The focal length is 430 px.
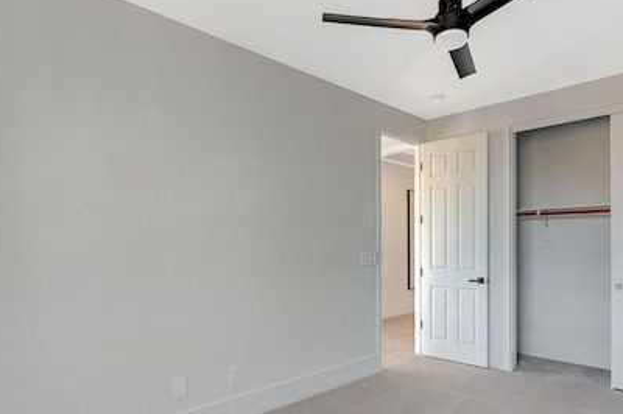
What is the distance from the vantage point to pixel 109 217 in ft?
8.29

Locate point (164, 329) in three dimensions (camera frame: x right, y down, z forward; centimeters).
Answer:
(-89, 76, 267)

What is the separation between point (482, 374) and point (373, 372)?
1.03 m

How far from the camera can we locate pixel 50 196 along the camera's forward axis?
235cm

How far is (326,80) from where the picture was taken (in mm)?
3752

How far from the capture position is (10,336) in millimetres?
2168

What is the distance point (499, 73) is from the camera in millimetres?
3469

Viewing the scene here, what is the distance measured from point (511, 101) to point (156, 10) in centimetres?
313

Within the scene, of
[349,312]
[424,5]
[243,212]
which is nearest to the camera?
[424,5]

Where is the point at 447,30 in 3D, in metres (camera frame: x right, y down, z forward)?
(0.68, -0.85, 2.12)

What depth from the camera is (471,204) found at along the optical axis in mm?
4217

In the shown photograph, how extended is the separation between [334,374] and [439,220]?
1.97 m

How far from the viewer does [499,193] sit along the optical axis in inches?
160

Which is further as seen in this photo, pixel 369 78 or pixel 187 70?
pixel 369 78

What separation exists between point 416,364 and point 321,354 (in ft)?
4.07

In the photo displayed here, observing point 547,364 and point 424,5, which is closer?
point 424,5

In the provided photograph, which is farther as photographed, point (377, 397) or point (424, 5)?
point (377, 397)

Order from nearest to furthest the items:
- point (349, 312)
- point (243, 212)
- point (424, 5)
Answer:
1. point (424, 5)
2. point (243, 212)
3. point (349, 312)

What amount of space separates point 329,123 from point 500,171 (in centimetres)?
175

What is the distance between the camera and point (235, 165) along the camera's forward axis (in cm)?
311

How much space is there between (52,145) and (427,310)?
3644 mm

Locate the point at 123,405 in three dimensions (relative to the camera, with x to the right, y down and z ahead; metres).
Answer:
(-1.07, 1.16, 2.48)

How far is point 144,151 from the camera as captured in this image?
270 cm
